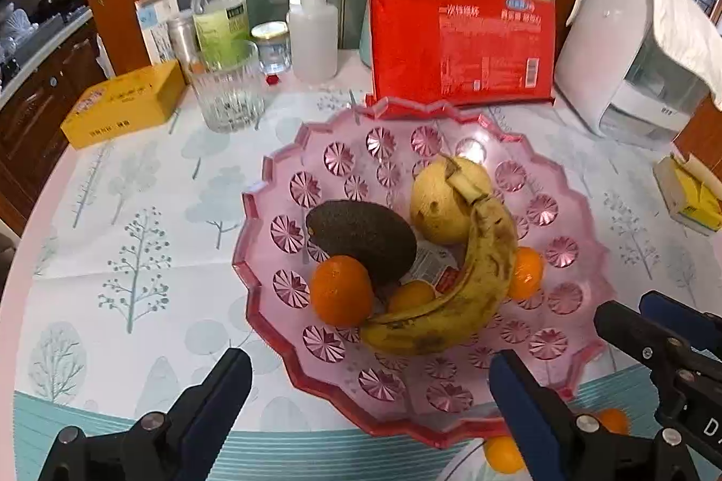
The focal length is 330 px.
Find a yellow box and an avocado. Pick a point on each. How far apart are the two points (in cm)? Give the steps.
Yellow box: pixel (138, 100), depth ≈ 30.9 cm
Avocado: pixel (369, 232), depth ≈ 22.2 cm
Offset in the image plane ≈ 34.3 cm
Depth offset = 30.9 - 22.2 = 8.7 cm
Straight-line distance = √(offset in the image plane² + depth offset²) = √(34.3² + 8.7²) = 35.4 cm
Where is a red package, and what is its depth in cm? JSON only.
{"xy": [454, 44], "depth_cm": 30.0}
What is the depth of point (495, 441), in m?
0.19
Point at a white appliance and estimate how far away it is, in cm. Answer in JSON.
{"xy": [628, 93], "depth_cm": 30.4}
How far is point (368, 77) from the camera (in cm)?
40.9
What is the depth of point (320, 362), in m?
0.18
